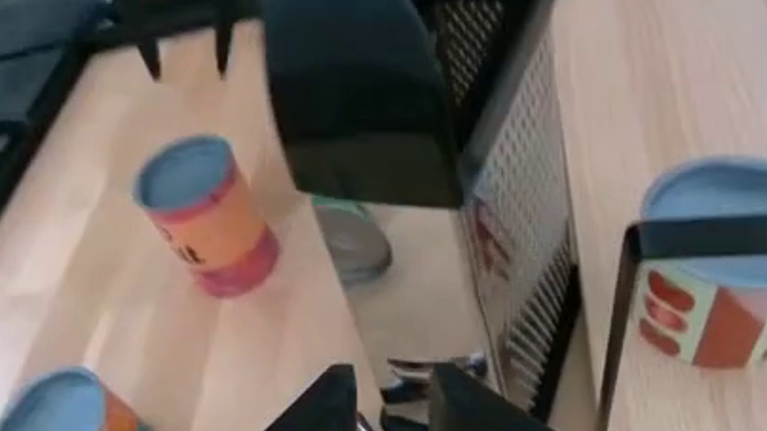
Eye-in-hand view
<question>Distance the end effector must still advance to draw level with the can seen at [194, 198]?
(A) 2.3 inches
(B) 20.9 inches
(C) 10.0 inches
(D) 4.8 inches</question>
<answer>(C)</answer>
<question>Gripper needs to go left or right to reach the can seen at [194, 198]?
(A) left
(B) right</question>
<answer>(A)</answer>
